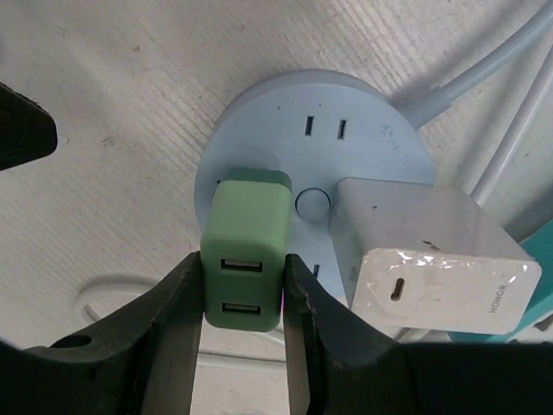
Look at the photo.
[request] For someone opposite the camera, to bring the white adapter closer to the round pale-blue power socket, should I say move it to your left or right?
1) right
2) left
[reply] 1
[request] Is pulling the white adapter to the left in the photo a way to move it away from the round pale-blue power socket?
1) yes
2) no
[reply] 2
